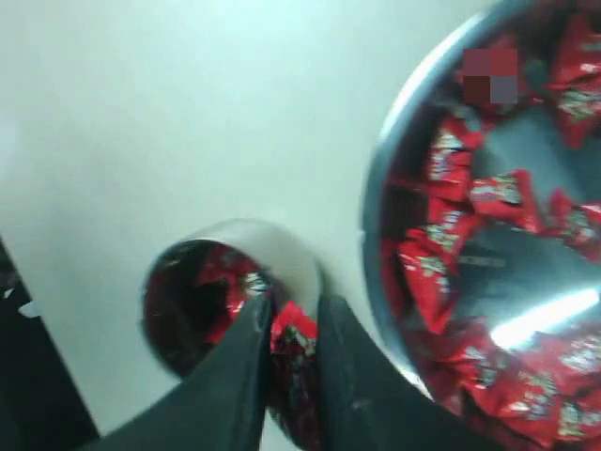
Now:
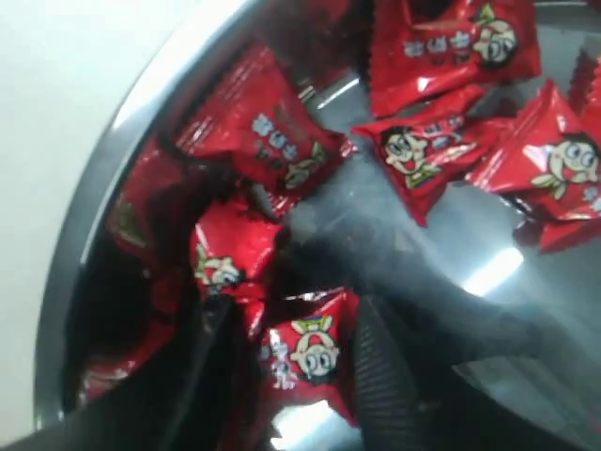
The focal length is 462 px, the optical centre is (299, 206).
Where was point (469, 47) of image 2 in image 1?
out of view
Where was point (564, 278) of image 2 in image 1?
out of view
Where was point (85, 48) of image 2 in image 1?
[399, 24]
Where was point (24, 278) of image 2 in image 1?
[331, 145]
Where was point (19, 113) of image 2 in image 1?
[351, 54]
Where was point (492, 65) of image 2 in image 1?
out of view
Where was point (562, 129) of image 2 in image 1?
out of view
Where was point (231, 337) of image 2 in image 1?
on the gripper
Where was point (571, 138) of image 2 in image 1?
out of view
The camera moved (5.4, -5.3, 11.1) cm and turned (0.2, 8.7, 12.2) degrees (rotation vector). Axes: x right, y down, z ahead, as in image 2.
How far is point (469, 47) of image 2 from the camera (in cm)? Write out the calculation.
In image 1: out of view, so can't triangulate
Depth by eye: about 10.3 cm
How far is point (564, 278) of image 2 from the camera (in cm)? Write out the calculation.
In image 1: out of view, so can't triangulate
Depth by eye: about 12.3 cm
